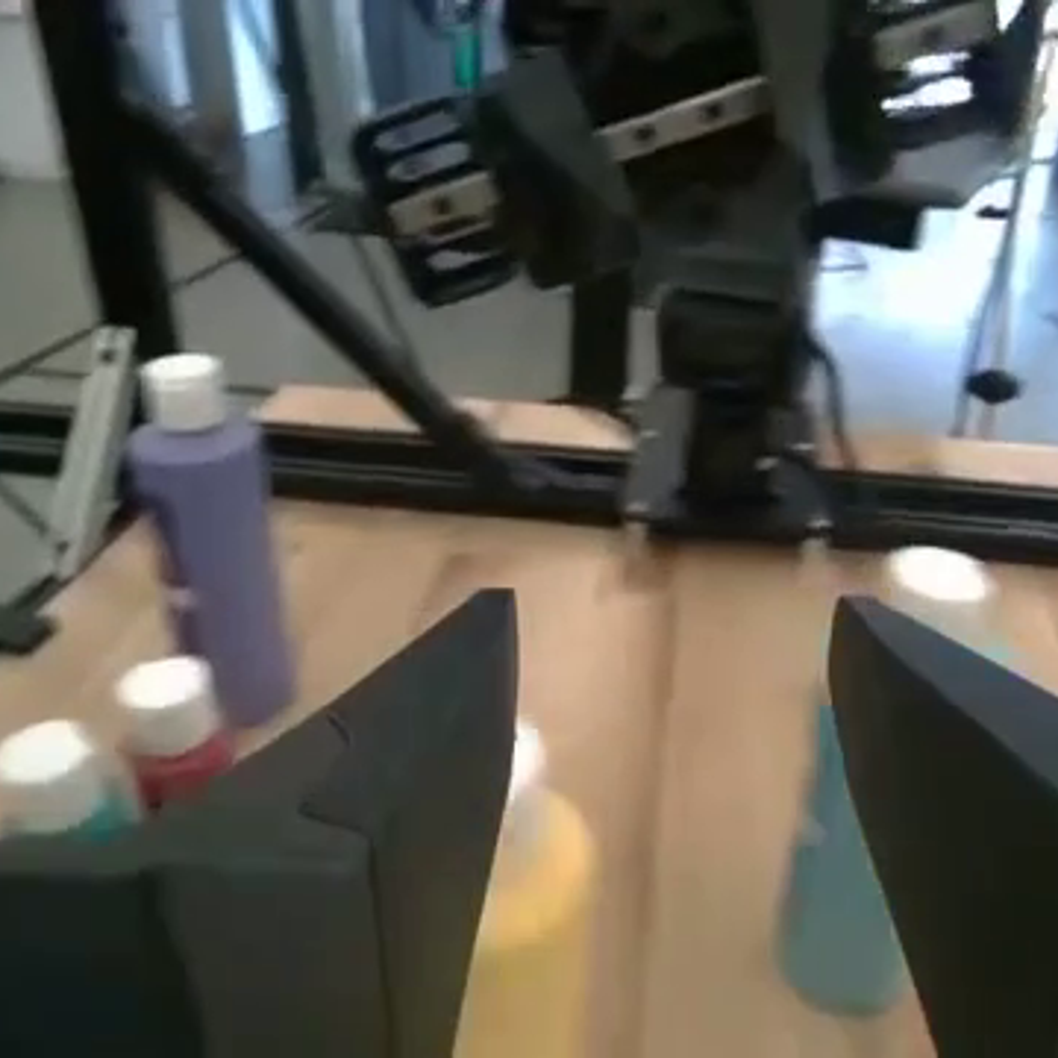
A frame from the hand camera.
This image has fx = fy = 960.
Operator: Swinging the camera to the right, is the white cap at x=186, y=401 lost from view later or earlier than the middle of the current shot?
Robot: earlier
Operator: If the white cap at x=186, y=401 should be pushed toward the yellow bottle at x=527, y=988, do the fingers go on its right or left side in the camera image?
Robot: left
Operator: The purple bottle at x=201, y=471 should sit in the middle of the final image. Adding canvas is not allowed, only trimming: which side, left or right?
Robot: right
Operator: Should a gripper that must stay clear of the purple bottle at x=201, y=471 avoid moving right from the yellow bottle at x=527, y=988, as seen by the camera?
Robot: no
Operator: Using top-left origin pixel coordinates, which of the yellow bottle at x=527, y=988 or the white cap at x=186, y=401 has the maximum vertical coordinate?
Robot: the yellow bottle
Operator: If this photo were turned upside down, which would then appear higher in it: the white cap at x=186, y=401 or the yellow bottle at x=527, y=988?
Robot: the yellow bottle
